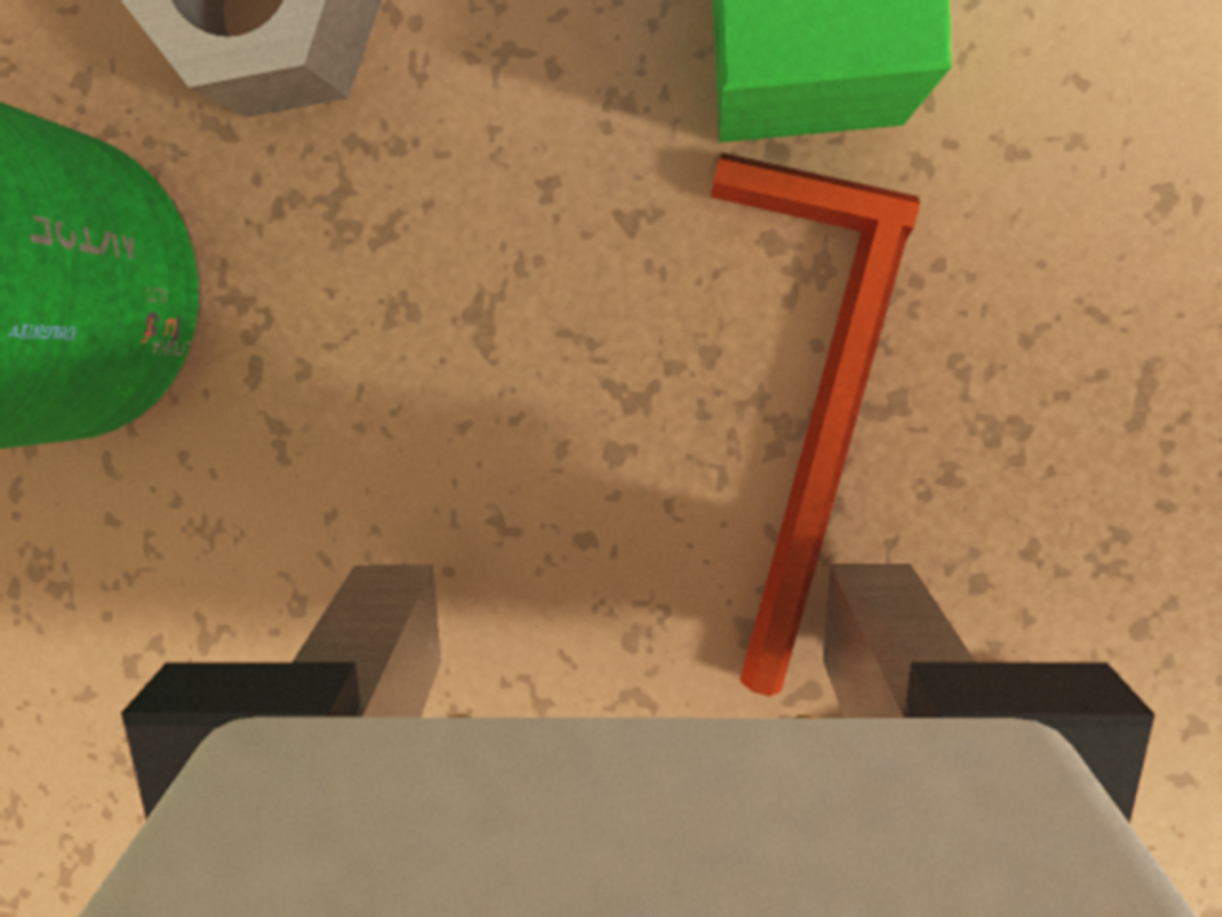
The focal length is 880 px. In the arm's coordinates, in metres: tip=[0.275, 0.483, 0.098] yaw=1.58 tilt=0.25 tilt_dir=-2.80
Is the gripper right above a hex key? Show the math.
Hex key: pixel (837, 384)
Where the gripper would land: (634, 595)
Error right in the image: about 0.032 m
Error up in the image: about 0.037 m
Image right, in the arm's axes = (cos(yaw), sin(yaw)) = (cos(1.58), sin(1.58)) = (-0.009, 1.000)
Image up, in the arm's axes = (-sin(yaw), cos(yaw)) = (-1.000, -0.009)
Move = error right * image right + error up * image up = 0.032 * (-0.009, 1.000) + 0.037 * (-1.000, -0.009) = (-0.037, 0.032) m
New position = tip + move = (0.275, 0.483) + (-0.037, 0.032) = (0.238, 0.515) m
Length of the move = sqrt((-0.037)^2 + 0.032^2) = 0.049 m
Lined up (within 0.02 m)? 0.049 >= 0.02, so no
